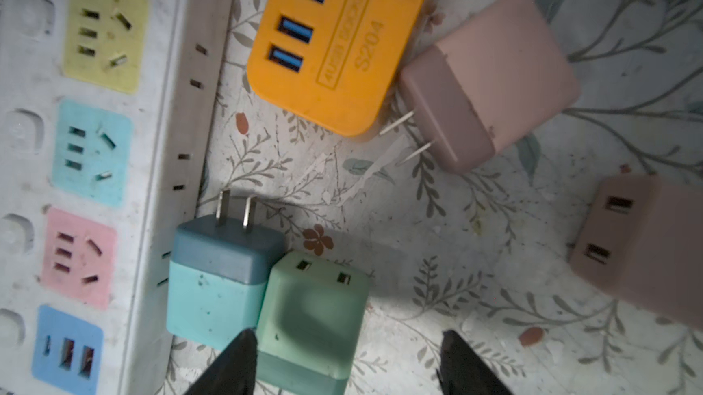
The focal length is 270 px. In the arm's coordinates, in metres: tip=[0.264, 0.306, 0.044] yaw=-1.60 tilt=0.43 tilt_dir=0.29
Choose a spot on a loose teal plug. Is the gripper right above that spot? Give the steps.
Loose teal plug: pixel (215, 277)
Spot straight below the gripper: (355, 330)
Offset right in the image: about -0.056 m
Offset up in the image: about 0.017 m
Image right, in the arm's axes = (cos(yaw), sin(yaw)) = (cos(-1.60), sin(-1.60)) = (-0.029, -1.000)
Image up, in the arm's axes = (-sin(yaw), cos(yaw)) = (1.000, -0.029)
Move = offset right * image right + offset up * image up = -0.056 * (-0.029, -1.000) + 0.017 * (1.000, -0.029) = (0.019, 0.056) m
New position = tip + move = (0.264, 0.306) + (0.019, 0.056) = (0.283, 0.362) m
Distance to move = sqrt(0.019^2 + 0.056^2) = 0.059 m
Lined up (within 0.02 m)? 0.059 >= 0.02, so no
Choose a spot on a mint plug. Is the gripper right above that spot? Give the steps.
Mint plug: pixel (314, 314)
Spot straight below the gripper: (355, 330)
Offset right in the image: about -0.016 m
Offset up in the image: about 0.005 m
Image right, in the arm's axes = (cos(yaw), sin(yaw)) = (cos(-1.60), sin(-1.60)) = (-0.029, -1.000)
Image up, in the arm's axes = (-sin(yaw), cos(yaw)) = (1.000, -0.029)
Move = offset right * image right + offset up * image up = -0.016 * (-0.029, -1.000) + 0.005 * (1.000, -0.029) = (0.005, 0.016) m
New position = tip + move = (0.264, 0.306) + (0.005, 0.016) = (0.269, 0.322) m
Distance to move = sqrt(0.005^2 + 0.016^2) = 0.017 m
Lined up (within 0.02 m)? 0.017 < 0.02, so yes
